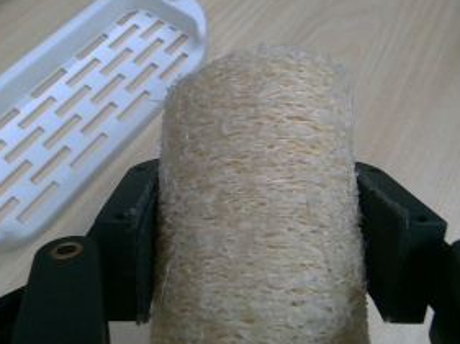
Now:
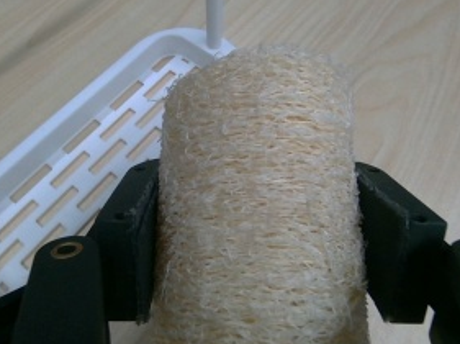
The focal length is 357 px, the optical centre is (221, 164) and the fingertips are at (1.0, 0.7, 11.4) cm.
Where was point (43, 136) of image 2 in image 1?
[9, 79]
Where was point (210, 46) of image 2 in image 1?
out of view
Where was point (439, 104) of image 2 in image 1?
[389, 51]
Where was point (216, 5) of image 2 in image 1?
out of view
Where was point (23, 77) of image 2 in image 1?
out of view
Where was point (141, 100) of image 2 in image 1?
[106, 51]
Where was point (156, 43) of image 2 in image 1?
out of view
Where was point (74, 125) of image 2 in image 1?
[41, 72]
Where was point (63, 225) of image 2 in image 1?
[29, 161]
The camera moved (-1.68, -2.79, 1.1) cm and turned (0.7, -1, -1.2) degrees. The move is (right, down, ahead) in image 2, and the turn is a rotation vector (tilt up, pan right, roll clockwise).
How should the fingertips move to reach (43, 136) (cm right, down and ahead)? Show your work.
Same point in image 1: (9, 79)
Lens distortion: small
Without the rotation = (9, 79) rotated by (-0.7, 1, 1.2) degrees = (20, 80)
Disparity in y = 80 - 136 = -56 px
Pixels from centre = 80 - 164 = -84 px
Depth = (focal length * move down - pixels from centre * move ahead) / disparity = (357 * (-2.79) - (-84) * 1.1) / (-56) = (-996.03 - (-92.4)) / (-56) = -903.63 / (-56) = 16.1 cm
Right of the camera = (x - centre x) * depth / focal length = (43 - 221) * 16.1 / 357 = -8.0 cm
Down from the camera = (y - centre y) * depth / focal length = (136 - 164) * 16.1 / 357 = -1.3 cm
From the fingertips = (right, down, depth) - fingertips = (-8.0, -1.3, 16.1) - (1.0, 0.7, 11.4) = (-9.0, -2.0, 4.7) cm
Is that point where the fingertips would close? no
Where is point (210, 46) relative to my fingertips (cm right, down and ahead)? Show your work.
Same point in image 1: out of view, so can't triangulate
Depth: about 18.3 cm
Right of the camera = (x - centre x) * depth / focal length = (210 - 221) * 18.3 / 357 = -0.6 cm
Down from the camera = (y - centre y) * depth / focal length = (46 - 164) * 18.3 / 357 = -6.0 cm
From the fingertips = (right, down, depth) - fingertips = (-0.6, -6.0, 18.3) - (1.0, 0.7, 11.4) = (-1.6, -6.7, 6.9) cm
Is that point where the fingertips would close? no
